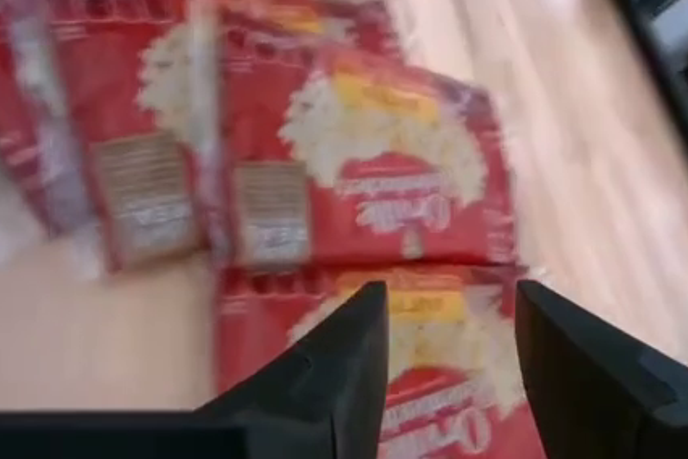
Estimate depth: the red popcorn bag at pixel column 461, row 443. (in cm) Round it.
21 cm
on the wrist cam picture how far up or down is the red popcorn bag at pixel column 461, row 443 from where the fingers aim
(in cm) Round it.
10 cm down
